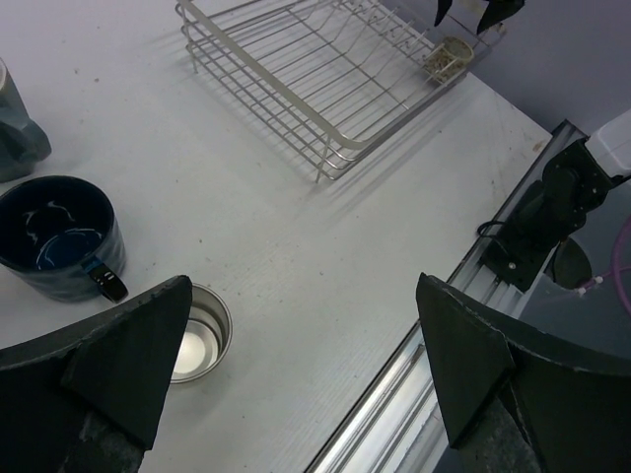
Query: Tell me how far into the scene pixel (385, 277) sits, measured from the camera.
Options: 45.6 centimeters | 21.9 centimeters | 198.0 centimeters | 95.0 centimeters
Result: 45.6 centimeters
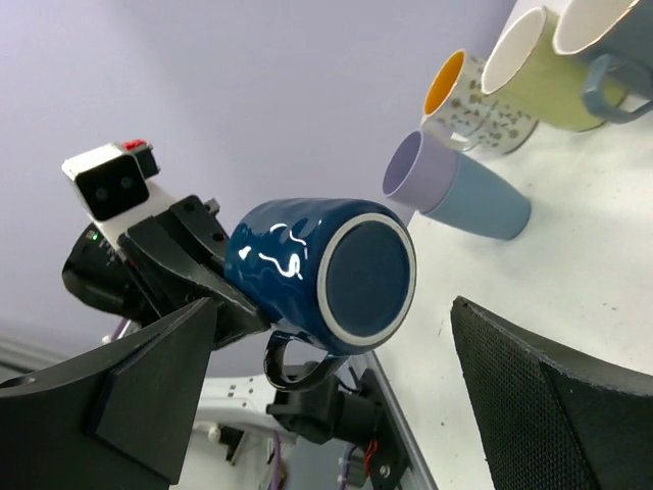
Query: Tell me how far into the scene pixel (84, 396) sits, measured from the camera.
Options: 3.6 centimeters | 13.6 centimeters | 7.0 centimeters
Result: 7.0 centimeters
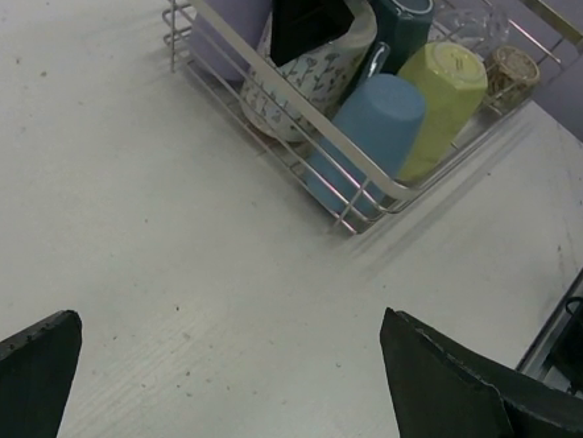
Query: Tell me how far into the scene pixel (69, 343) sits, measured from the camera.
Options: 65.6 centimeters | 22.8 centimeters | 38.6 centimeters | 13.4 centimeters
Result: 13.4 centimeters
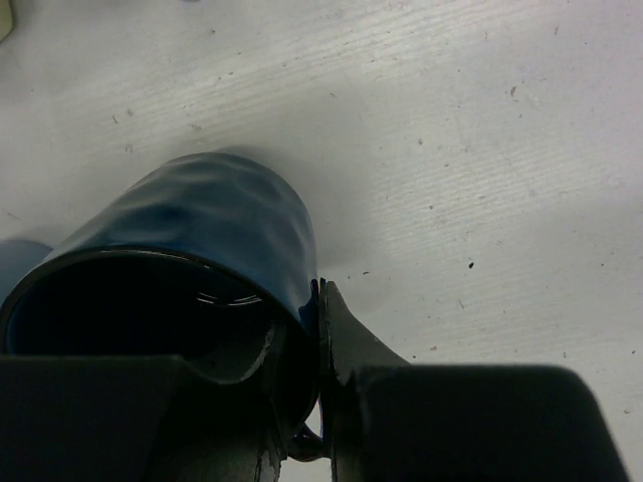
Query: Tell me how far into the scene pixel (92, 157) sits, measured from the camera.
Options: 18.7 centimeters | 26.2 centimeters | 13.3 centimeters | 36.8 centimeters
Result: 18.7 centimeters
